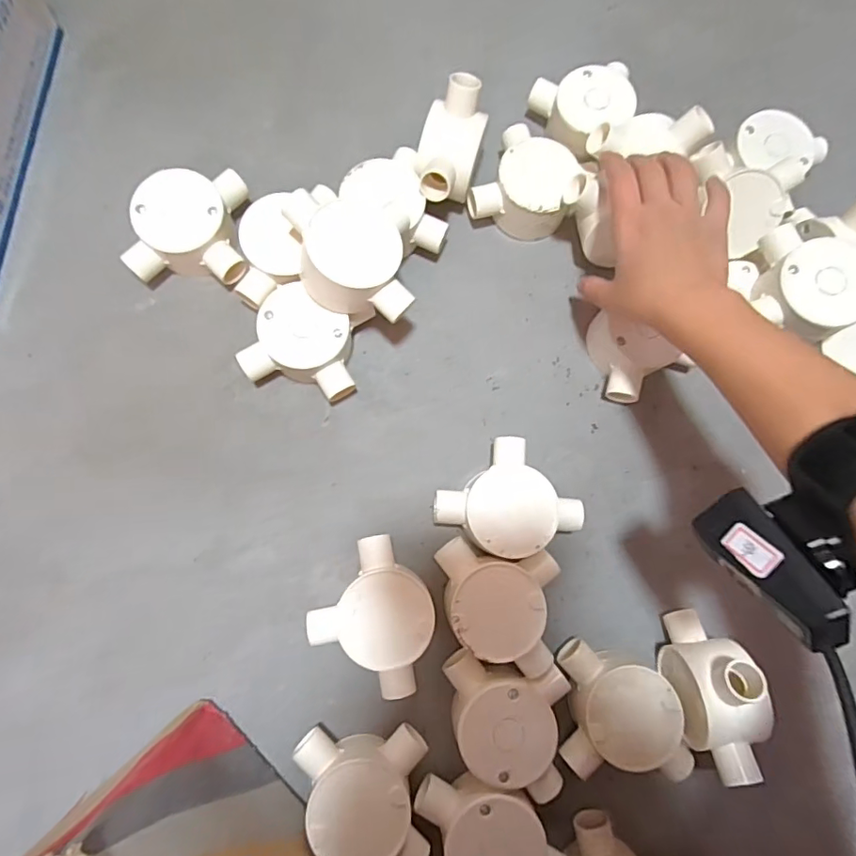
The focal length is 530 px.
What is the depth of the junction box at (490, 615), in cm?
37.3
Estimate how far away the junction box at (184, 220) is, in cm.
39.4
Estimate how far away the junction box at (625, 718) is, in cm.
37.0
